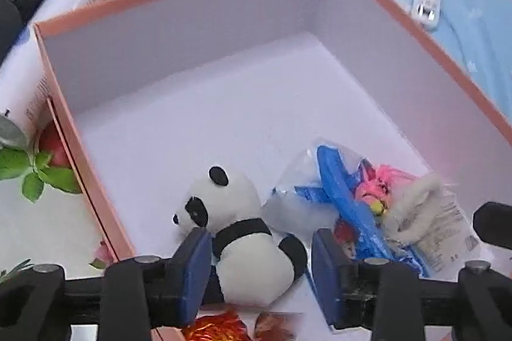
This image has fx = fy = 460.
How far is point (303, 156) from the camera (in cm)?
42.2
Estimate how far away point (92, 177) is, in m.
0.271
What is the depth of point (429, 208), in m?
0.381
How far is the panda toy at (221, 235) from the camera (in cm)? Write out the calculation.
Actual span ≈ 10.1 cm
Edge pixels: (189, 195), (275, 300)
Span in pixels = √((275 - 189)² + (300 - 195)²) = 136 px
Distance = focal length × actual span / span in pixels = 460 × 10.1 / 136 = 34.2 cm
